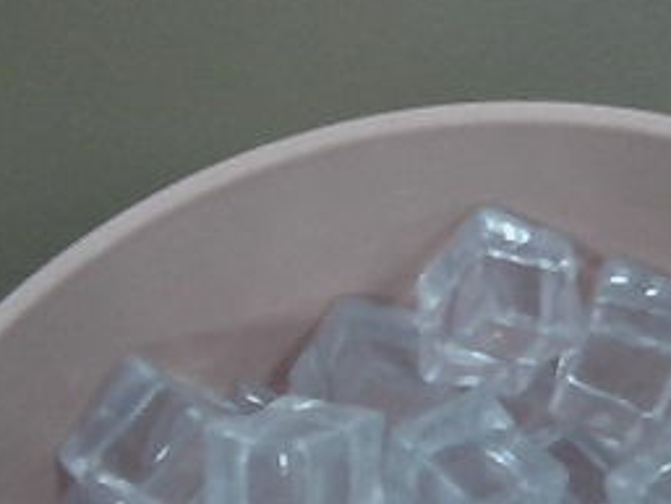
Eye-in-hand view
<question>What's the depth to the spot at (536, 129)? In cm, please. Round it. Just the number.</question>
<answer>18</answer>
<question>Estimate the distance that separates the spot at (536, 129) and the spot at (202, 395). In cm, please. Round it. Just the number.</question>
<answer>7</answer>
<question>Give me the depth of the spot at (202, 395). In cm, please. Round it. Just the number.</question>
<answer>20</answer>
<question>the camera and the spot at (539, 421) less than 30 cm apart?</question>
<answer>yep</answer>
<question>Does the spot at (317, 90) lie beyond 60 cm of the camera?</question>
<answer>nope</answer>
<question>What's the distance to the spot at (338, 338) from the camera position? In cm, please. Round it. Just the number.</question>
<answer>21</answer>
